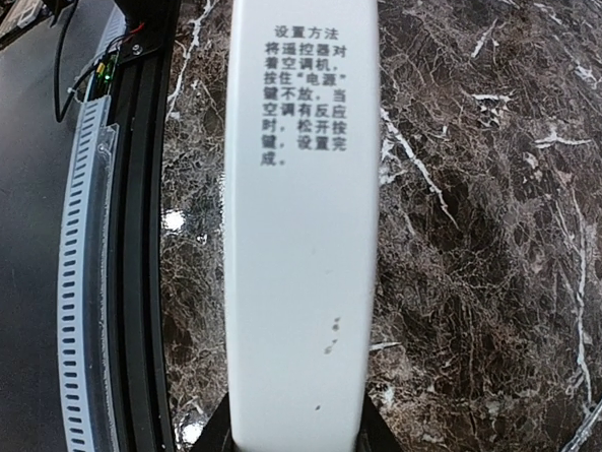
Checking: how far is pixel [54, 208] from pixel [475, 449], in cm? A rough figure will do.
46 cm
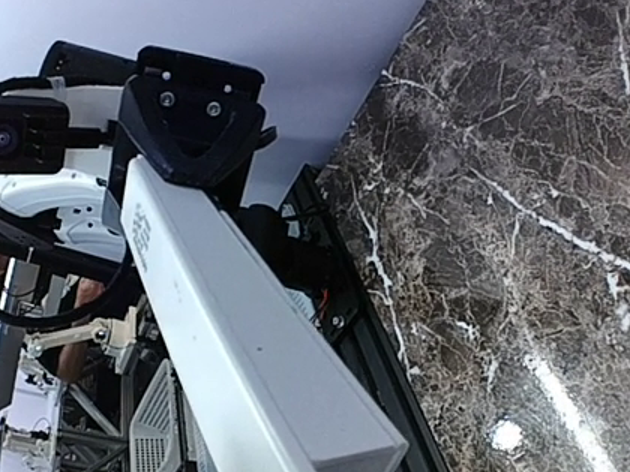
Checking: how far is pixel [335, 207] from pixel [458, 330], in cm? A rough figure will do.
29 cm
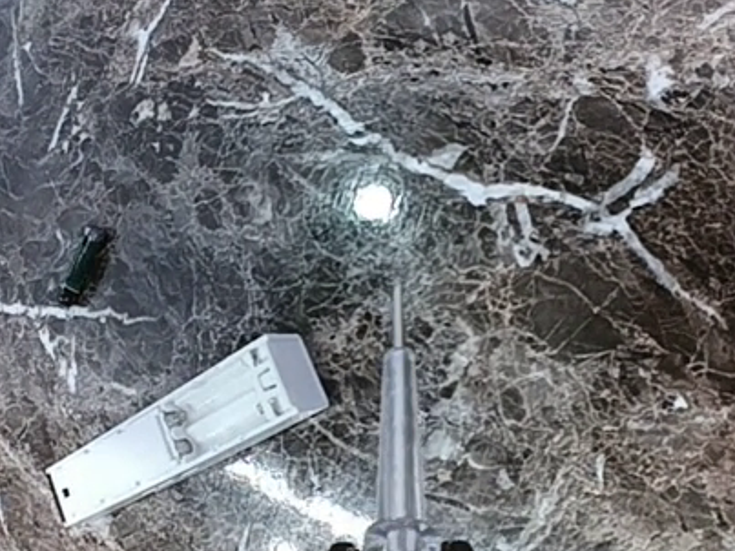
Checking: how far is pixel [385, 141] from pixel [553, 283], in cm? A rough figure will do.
8 cm
